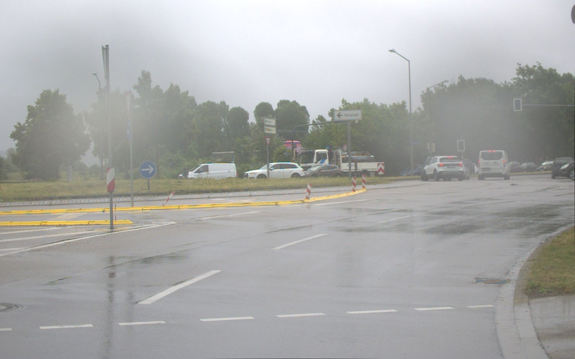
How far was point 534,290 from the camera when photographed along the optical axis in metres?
11.2

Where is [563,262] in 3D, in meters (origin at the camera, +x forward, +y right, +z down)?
(13.29, 3.60, 1.11)

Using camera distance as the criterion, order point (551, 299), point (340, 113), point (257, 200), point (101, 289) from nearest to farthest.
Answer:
point (551, 299), point (101, 289), point (257, 200), point (340, 113)

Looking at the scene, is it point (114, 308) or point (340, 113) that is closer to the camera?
point (114, 308)

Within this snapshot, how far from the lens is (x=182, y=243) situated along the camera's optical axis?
17.1 m

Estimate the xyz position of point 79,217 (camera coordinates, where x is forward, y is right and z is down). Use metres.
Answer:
(24.47, -4.92, 0.97)

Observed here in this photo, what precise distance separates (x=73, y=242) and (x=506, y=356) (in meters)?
11.0

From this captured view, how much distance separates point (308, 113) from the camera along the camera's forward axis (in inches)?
1805

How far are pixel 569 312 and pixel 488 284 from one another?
196cm

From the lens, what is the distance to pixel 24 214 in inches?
1007

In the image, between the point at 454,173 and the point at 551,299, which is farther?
the point at 454,173

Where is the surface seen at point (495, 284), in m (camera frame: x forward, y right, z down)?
(12.42, 2.54, 1.31)

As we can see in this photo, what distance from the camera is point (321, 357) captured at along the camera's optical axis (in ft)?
25.6

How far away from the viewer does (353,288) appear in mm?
45702

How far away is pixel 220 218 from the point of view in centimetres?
2327

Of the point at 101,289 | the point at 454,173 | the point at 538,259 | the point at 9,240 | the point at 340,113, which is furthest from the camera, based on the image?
the point at 454,173

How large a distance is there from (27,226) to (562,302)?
1384cm

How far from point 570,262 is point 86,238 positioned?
8798mm

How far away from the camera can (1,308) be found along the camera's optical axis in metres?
10.2

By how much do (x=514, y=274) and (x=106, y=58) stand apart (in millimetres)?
10805

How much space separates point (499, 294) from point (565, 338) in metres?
2.69

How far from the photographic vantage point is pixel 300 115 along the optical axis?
45696 millimetres
